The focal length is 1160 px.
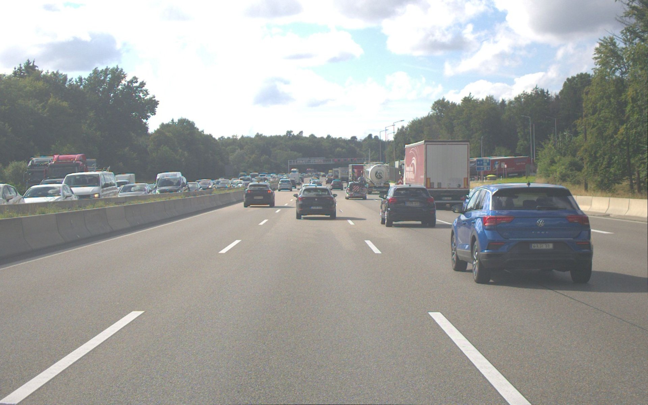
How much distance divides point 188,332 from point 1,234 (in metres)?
12.4

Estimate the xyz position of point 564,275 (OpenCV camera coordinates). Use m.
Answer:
(3.39, 1.06, 16.12)

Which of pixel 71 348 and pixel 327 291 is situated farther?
pixel 327 291

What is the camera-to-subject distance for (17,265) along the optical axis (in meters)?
21.5

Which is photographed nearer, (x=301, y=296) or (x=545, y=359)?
(x=545, y=359)

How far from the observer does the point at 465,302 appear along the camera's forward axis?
15077 mm

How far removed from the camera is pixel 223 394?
333 inches

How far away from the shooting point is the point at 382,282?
713 inches

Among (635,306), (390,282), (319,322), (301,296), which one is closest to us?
(319,322)

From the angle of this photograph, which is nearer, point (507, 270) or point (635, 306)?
point (635, 306)

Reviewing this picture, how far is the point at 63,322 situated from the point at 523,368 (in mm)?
5484

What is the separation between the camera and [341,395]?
27.6ft

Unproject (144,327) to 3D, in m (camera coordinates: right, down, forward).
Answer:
(-1.89, 1.37, 12.34)

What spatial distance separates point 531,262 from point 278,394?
26.8 ft

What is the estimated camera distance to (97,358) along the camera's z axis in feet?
33.1

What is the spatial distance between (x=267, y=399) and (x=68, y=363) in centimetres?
233

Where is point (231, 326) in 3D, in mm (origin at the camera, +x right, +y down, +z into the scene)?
(-974, 1369, 12483)

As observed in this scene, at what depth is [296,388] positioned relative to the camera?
340 inches

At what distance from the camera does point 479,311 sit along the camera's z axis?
1395 cm

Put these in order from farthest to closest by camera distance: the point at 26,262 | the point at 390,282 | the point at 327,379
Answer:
the point at 26,262 > the point at 390,282 > the point at 327,379

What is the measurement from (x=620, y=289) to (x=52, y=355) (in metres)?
9.49

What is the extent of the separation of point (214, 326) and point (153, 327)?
0.66 meters

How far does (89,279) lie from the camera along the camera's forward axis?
1870 centimetres
